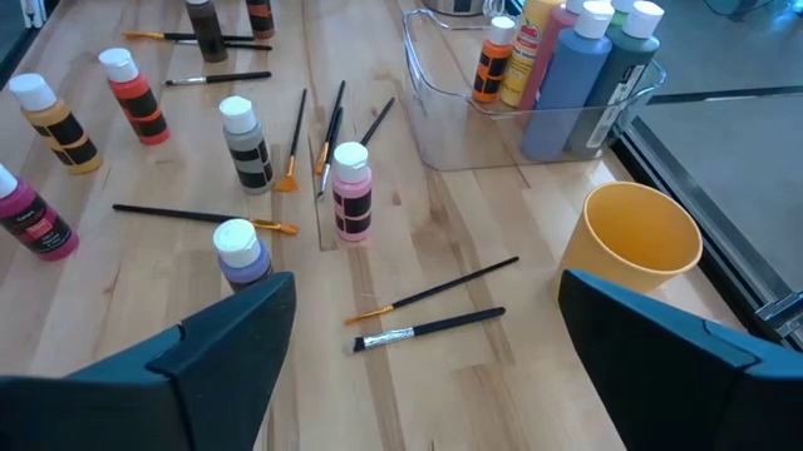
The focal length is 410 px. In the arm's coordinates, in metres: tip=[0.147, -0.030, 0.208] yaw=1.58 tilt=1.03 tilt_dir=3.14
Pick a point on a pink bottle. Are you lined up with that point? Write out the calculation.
Pink bottle: pixel (353, 171)
Spot straight below the gripper: (408, 447)
Offset right in the picture ≈ -0.044 m
Offset up in the picture ≈ 0.175 m
Picture right, in the arm's axes = (cos(yaw), sin(yaw)) = (cos(1.58), sin(1.58)) = (-0.009, 1.000)
Picture up, in the arm's axes = (-sin(yaw), cos(yaw)) = (-1.000, -0.009)
Move = offset right × picture right + offset up × picture up = -0.044 × (-0.009, 1.000) + 0.175 × (-1.000, -0.009) = (-0.175, -0.046) m
New position = tip + move = (0.147, -0.030) + (-0.175, -0.046) = (-0.028, -0.076) m
Distance to move = √((-0.175)² + (-0.046)²) = 0.181 m
Lined up (within 0.02 m)? 0.181 ≥ 0.02, so no
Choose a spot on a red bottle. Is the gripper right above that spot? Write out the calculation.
Red bottle: pixel (127, 80)
Spot straight below the gripper: (408, 447)
Offset right in the picture ≈ -0.275 m
Offset up in the picture ≈ 0.302 m
Picture right, in the arm's axes = (cos(yaw), sin(yaw)) = (cos(1.58), sin(1.58)) = (-0.009, 1.000)
Picture up, in the arm's axes = (-sin(yaw), cos(yaw)) = (-1.000, -0.009)
Move = offset right × picture right + offset up × picture up = -0.275 × (-0.009, 1.000) + 0.302 × (-1.000, -0.009) = (-0.300, -0.278) m
New position = tip + move = (0.147, -0.030) + (-0.300, -0.278) = (-0.153, -0.308) m
Distance to move = √((-0.300)² + (-0.278)²) = 0.409 m
Lined up (within 0.02 m)? 0.409 ≥ 0.02, so no
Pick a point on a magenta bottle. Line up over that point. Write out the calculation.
Magenta bottle: pixel (31, 219)
Spot straight below the gripper: (408, 447)
Offset right in the picture ≈ -0.301 m
Offset up in the picture ≈ 0.147 m
Picture right, in the arm's axes = (cos(yaw), sin(yaw)) = (cos(1.58), sin(1.58)) = (-0.009, 1.000)
Picture up, in the arm's axes = (-sin(yaw), cos(yaw)) = (-1.000, -0.009)
Move = offset right × picture right + offset up × picture up = -0.301 × (-0.009, 1.000) + 0.147 × (-1.000, -0.009) = (-0.144, -0.302) m
New position = tip + move = (0.147, -0.030) + (-0.144, -0.302) = (0.003, -0.332) m
Distance to move = √((-0.144)² + (-0.302)²) = 0.335 m
Lined up to begin with (within 0.02 m)? 0.335 ≥ 0.02, so no
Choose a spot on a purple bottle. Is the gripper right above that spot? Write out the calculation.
Purple bottle: pixel (244, 257)
Spot straight below the gripper: (408, 447)
Offset right in the picture ≈ -0.110 m
Offset up in the picture ≈ 0.095 m
Picture right, in the arm's axes = (cos(yaw), sin(yaw)) = (cos(1.58), sin(1.58)) = (-0.009, 1.000)
Picture up, in the arm's axes = (-sin(yaw), cos(yaw)) = (-1.000, -0.009)
Move = offset right × picture right + offset up × picture up = -0.110 × (-0.009, 1.000) + 0.095 × (-1.000, -0.009) = (-0.094, -0.111) m
New position = tip + move = (0.147, -0.030) + (-0.094, -0.111) = (0.053, -0.141) m
Distance to move = √((-0.094)² + (-0.111)²) = 0.145 m
Lined up (within 0.02 m)? 0.145 ≥ 0.02, so no
